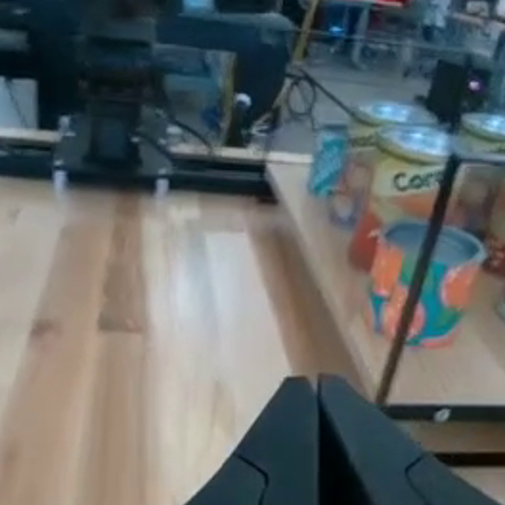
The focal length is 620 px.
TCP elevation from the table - 7.2 inches
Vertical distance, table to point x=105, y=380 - 0.0 inches
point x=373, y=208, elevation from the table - 3.8 inches
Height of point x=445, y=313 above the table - 2.7 inches
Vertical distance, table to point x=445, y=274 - 3.8 inches
